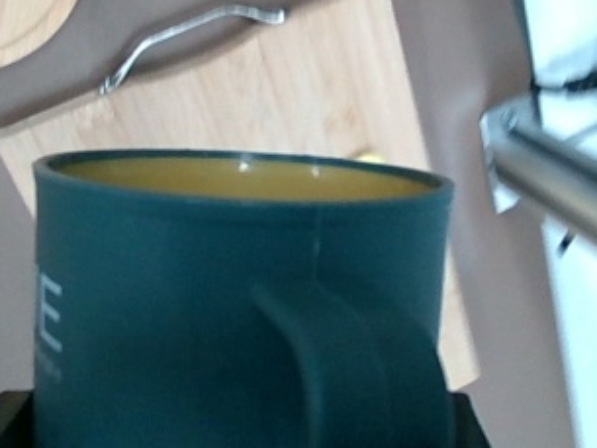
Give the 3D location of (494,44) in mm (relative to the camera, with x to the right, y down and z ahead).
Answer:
(129, -119, 497)

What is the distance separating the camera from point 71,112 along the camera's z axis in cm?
40.2

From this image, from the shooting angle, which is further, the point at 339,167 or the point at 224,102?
the point at 224,102

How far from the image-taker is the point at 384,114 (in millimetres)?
474

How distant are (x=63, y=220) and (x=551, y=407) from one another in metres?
0.649

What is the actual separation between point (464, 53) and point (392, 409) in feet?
1.405

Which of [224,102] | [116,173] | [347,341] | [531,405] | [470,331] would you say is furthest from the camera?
[531,405]

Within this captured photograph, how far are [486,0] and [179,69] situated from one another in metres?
0.207

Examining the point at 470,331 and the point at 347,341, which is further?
the point at 470,331

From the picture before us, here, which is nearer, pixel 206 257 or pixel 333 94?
pixel 206 257

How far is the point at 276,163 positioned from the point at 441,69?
1.147 feet

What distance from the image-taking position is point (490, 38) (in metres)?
0.493

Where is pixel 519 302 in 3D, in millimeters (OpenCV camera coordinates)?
(176, 61, 615)

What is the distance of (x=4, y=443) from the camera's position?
5.40 inches

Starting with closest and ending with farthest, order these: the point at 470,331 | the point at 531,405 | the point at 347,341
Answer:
the point at 347,341
the point at 470,331
the point at 531,405

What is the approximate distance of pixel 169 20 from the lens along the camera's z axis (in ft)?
1.364

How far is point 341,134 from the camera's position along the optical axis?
468mm

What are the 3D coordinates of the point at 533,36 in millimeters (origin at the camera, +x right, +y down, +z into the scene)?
(163, -131, 521)

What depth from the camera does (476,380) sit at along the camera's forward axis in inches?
25.02

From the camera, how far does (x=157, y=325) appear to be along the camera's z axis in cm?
10.5

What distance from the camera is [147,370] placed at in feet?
0.349

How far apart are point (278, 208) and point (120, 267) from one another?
0.078 ft
